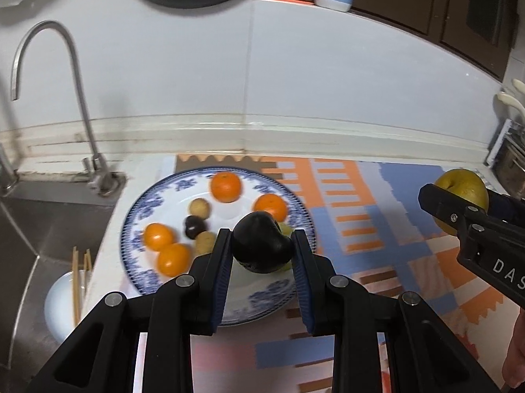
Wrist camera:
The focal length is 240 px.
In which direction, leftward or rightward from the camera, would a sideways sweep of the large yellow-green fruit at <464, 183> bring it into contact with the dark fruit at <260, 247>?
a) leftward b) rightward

a) leftward

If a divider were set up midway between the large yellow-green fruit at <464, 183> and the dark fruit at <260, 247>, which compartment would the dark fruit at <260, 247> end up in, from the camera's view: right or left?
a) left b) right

a) left

